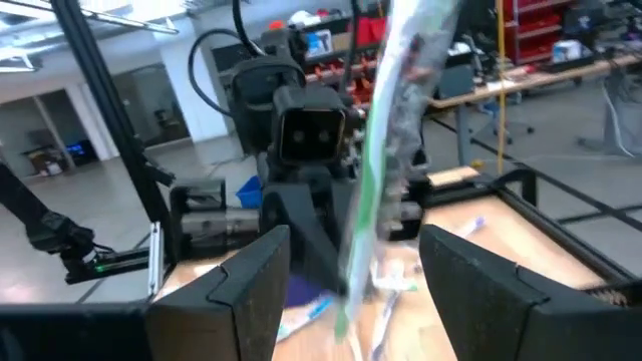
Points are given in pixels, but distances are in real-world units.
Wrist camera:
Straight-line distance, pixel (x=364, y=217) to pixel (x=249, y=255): seven centimetres.
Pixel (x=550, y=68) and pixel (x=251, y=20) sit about three hundred ninety-one centimetres from each other.
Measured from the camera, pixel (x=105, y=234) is three hundred nine centimetres away.
